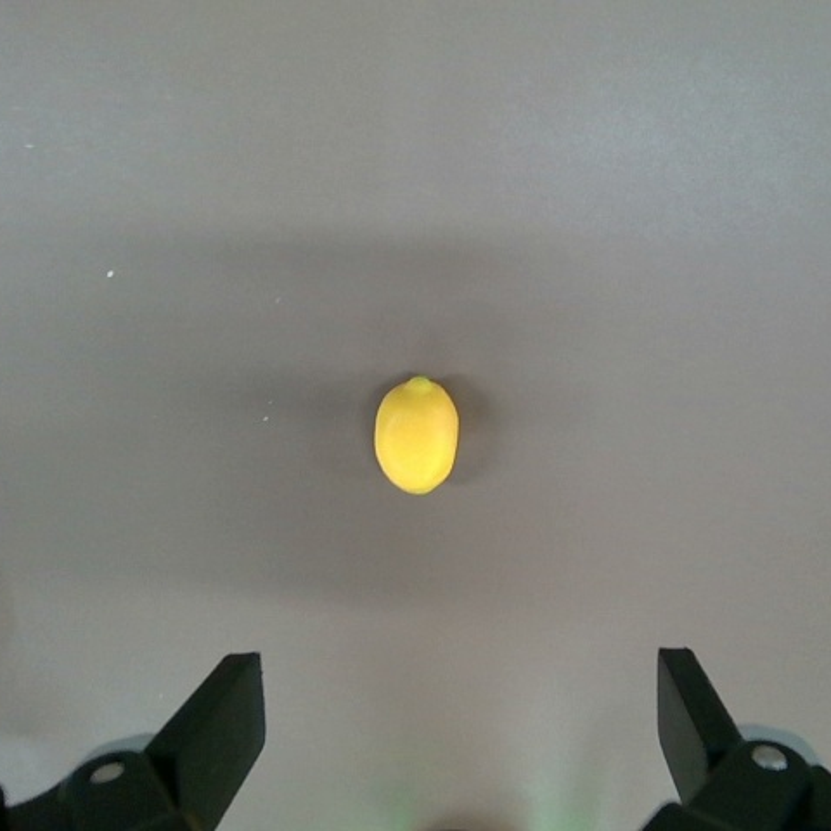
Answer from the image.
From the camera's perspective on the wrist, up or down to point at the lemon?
up
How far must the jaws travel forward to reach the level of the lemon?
~32.9 centimeters
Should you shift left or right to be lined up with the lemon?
left
